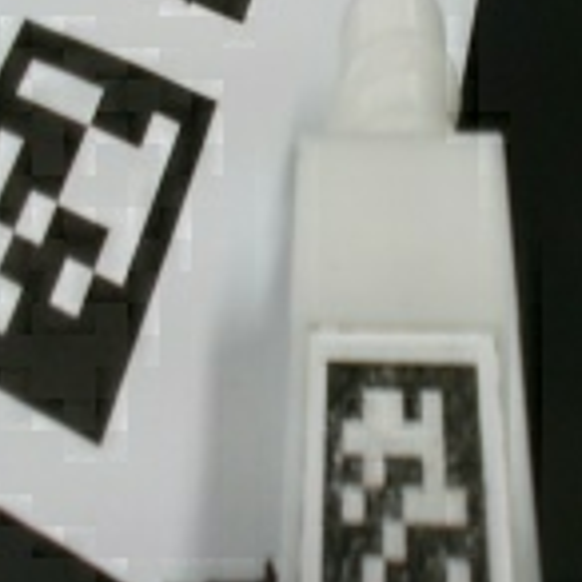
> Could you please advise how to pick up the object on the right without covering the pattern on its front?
Please grip it by its plain sides, keeping the fingers clear of the patterned face.
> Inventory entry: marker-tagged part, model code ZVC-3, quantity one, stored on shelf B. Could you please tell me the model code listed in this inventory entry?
The model code listed is ZVC-3.
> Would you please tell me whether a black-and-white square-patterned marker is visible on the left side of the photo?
Yes, a black-and-white patterned marker is visible on the left.
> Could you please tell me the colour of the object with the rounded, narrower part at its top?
White or off-white.
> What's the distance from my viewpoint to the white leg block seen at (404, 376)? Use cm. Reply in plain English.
From where the picture was taken, the white leg block seen at (404, 376) is about 7.0 cm away.
